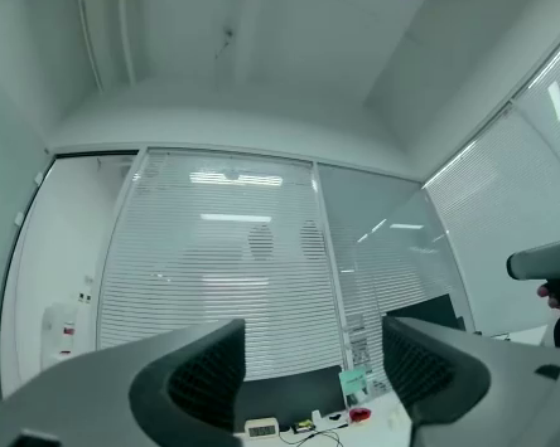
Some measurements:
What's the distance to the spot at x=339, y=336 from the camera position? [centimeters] 93 centimeters
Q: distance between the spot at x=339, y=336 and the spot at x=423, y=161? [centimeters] 208 centimeters
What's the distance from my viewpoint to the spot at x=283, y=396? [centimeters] 72 centimeters
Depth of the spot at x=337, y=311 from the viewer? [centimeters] 99 centimeters
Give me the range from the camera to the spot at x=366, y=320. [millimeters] 997 millimeters
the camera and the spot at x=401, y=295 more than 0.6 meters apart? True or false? true
